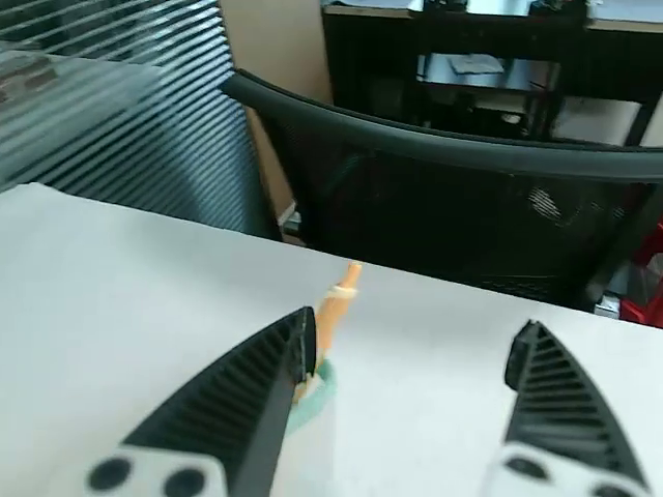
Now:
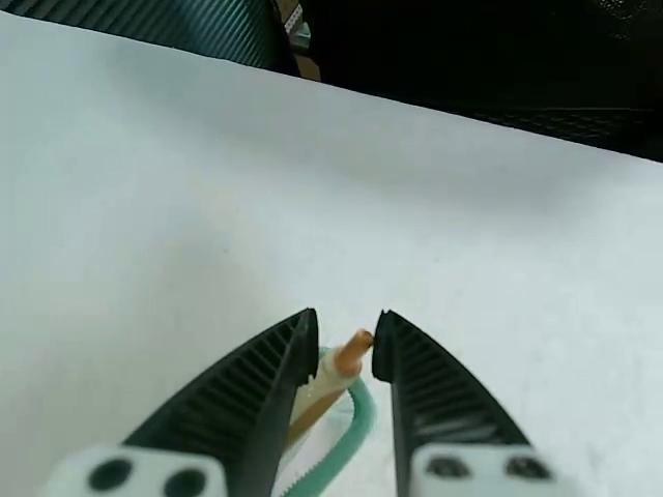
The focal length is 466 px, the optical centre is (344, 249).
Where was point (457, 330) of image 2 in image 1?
[418, 446]
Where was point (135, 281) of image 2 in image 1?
[136, 401]
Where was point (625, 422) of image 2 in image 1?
out of view
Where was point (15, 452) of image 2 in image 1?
out of view
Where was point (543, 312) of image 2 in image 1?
[490, 429]
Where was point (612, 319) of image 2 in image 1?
hidden
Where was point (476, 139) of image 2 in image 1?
[426, 292]
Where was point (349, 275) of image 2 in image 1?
[325, 397]
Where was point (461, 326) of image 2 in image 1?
[421, 442]
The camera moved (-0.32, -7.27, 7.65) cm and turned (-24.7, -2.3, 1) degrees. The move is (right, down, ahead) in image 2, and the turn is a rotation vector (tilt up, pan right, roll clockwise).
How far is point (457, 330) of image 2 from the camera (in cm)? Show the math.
In image 1: (418, 446)
Lens distortion: small
Corrected for the turn = (418, 446) rotated by (24.7, 2.3, -1) degrees = (432, 234)
Shift in y = 234 − 330 = -96 px
Pixels from centre = 234 − 249 = -15 px
Depth = (focal length × move down − pixels from centre × move ahead) ÷ shift = (466 × (-7.27) − (-15) × 7.65) ÷ (-96) = (-3387.82 − (-114.75)) ÷ (-96) = -3273.07 ÷ (-96) = 34.1 cm
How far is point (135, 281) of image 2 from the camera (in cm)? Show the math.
In image 1: (136, 401)
Lens distortion: small
Corrected for the turn = (136, 401) rotated by (24.7, 2.3, -1) degrees = (168, 197)
Shift in y = 197 − 281 = -84 px
Pixels from centre = 197 − 249 = -52 px
Depth = (focal length × move down − pixels from centre × move ahead) ÷ shift = (466 × (-7.27) − (-52) × 7.65) ÷ (-84) = (-3387.82 − (-397.8)) ÷ (-84) = -2990.02 ÷ (-84) = 35.6 cm
